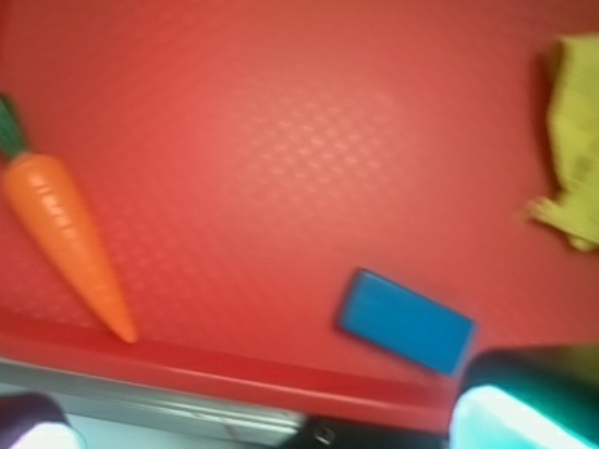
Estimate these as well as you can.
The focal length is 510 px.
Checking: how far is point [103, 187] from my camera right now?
Around 23.4 cm.
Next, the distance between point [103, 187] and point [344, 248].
approx 11.8 cm
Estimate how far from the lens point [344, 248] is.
24.3 cm from the camera.
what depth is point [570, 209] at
24.5 cm from the camera.
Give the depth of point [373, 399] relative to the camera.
Depth: 22.9 cm.
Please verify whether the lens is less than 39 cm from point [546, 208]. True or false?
True
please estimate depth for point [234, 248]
That's 23.8 cm.
